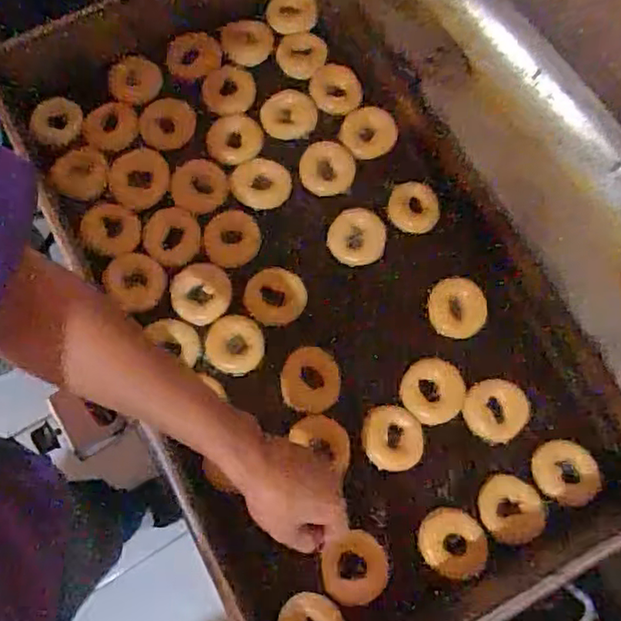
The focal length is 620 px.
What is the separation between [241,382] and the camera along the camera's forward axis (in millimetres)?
763

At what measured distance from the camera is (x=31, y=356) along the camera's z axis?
485mm

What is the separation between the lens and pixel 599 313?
72.9cm

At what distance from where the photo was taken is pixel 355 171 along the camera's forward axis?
33.50 inches

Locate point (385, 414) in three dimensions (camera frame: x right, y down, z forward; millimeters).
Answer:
(89, 125, 756)

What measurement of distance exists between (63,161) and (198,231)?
0.214 metres

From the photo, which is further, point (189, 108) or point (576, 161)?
point (189, 108)

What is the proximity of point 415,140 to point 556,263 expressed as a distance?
24.3cm

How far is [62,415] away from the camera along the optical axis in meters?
0.854

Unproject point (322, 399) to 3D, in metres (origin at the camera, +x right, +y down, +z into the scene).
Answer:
(0.013, 0.108, 0.760)

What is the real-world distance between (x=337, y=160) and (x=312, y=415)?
344 mm

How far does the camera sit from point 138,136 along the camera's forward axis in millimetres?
833

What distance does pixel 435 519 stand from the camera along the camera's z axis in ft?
2.368

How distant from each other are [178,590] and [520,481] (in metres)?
0.936

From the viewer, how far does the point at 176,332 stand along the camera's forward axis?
0.769 metres

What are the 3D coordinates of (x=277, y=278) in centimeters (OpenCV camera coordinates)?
(-4.4, -4.3, 80.8)

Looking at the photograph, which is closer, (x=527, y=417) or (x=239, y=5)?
(x=527, y=417)

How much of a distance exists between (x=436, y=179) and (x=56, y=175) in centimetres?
51.6

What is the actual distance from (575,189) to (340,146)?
0.990 feet

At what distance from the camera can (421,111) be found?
828 millimetres

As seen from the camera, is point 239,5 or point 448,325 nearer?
point 448,325
